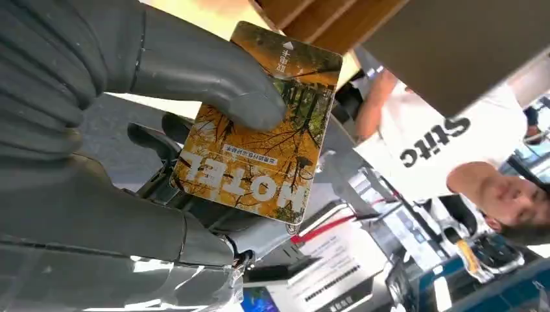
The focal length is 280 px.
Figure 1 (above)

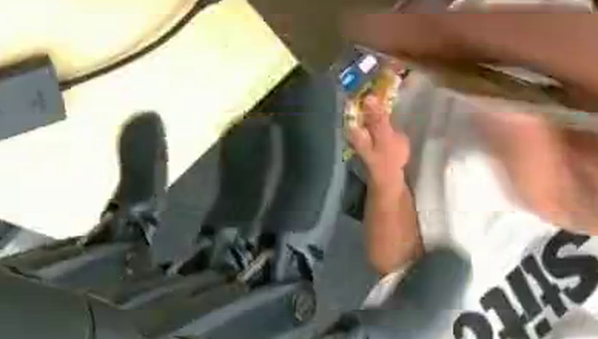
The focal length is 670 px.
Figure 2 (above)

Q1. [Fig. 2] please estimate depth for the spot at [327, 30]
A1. The depth of the spot at [327, 30] is 25.3 centimeters.

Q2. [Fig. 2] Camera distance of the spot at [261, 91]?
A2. Measured from the camera, the spot at [261, 91] is 61.1 centimeters away.

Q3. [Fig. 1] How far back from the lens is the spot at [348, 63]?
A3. The estimated depth of the spot at [348, 63] from the camera is 60.3 centimeters.

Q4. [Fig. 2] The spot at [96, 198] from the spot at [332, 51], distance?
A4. Measured in 3D, the distance from the spot at [96, 198] to the spot at [332, 51] is 40.2 centimeters.

